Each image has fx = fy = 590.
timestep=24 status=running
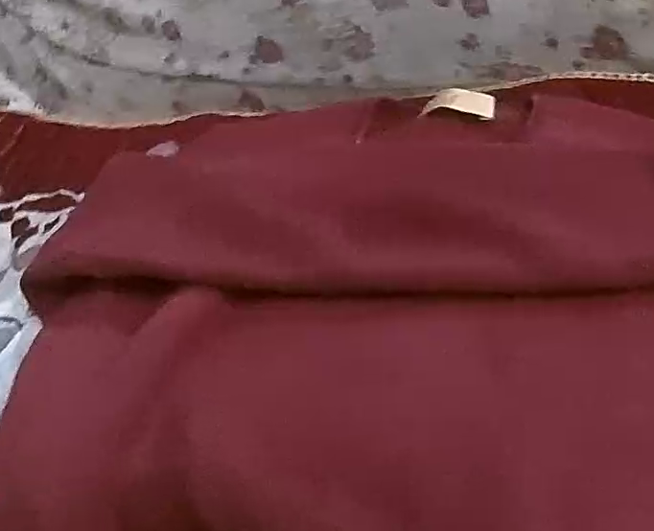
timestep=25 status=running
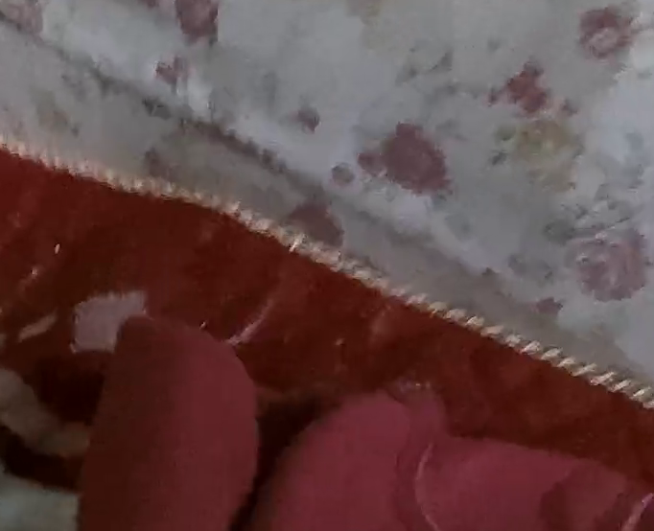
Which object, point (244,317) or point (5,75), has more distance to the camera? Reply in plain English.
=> Point (5,75) lies farther out.
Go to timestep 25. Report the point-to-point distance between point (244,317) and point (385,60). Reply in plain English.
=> Best guess: 10.6 centimeters.
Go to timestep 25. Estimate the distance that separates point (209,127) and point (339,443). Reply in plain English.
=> It's about 14.4 centimeters.
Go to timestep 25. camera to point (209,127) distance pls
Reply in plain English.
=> Its depth is about 23.4 centimeters.
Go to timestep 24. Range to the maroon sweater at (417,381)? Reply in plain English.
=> It's roughly 19.6 centimeters from the lens.
